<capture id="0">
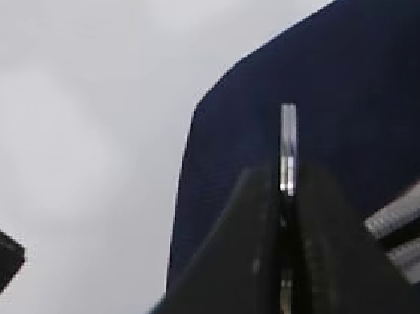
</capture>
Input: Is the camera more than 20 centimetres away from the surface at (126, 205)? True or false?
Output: true
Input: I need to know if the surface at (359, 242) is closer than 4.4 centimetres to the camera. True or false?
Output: false
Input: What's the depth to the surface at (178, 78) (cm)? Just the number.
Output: 52.8
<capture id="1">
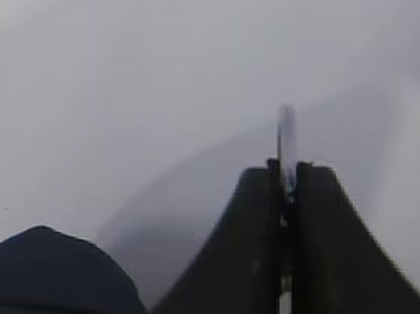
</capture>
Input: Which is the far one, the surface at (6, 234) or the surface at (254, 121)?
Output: surface at (6, 234)
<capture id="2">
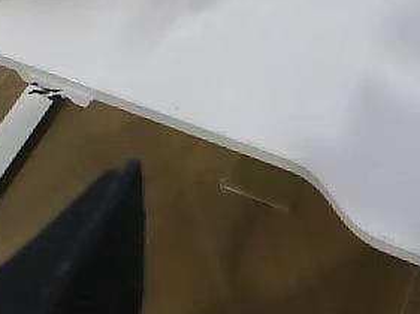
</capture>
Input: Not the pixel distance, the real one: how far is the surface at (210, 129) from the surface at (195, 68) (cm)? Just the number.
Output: 4.5
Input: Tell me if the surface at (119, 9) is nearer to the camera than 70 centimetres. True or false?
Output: true
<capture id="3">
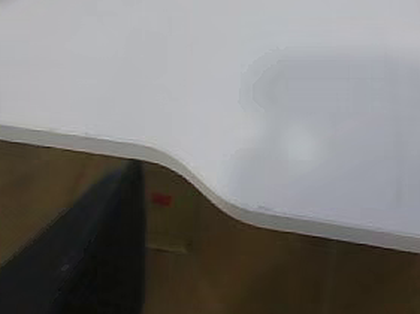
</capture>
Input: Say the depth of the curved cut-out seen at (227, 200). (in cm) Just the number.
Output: 34.7
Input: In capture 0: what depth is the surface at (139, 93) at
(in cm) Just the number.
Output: 52.5
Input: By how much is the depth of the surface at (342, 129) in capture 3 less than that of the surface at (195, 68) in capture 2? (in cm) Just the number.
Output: 11.2
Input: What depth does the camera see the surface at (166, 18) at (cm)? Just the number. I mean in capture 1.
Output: 30.2
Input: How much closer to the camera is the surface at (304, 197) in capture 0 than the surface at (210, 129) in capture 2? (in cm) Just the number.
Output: 34.3
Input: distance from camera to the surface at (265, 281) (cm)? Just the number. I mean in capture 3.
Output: 123.7
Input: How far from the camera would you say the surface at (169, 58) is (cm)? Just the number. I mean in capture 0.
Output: 54.4
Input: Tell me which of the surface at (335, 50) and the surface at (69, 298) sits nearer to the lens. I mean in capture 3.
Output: surface at (69, 298)
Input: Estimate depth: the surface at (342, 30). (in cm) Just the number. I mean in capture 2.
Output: 45.9
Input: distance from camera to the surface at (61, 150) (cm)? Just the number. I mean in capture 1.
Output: 31.2
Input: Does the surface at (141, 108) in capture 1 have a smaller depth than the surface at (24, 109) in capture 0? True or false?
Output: true
